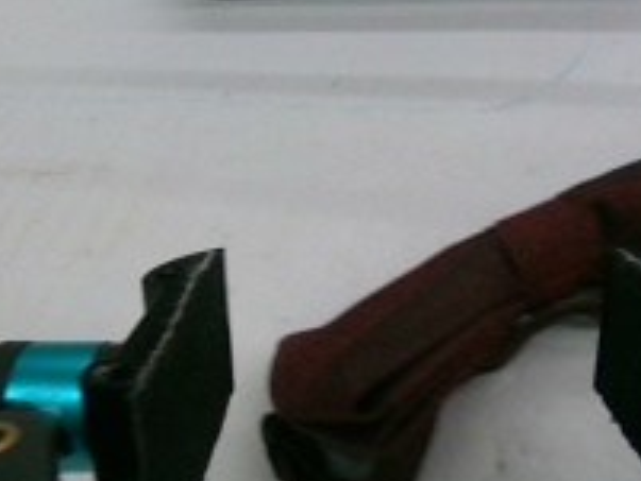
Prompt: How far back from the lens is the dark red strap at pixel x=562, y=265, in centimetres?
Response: 13.5 centimetres.

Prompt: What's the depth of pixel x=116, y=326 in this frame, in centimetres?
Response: 18.1 centimetres.

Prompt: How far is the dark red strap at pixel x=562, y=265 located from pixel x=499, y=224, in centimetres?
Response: 1.5 centimetres.

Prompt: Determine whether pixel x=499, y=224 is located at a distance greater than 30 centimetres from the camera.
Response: No.

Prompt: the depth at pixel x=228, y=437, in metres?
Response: 0.151 metres.

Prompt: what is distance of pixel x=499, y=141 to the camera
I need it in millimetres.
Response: 195 millimetres.

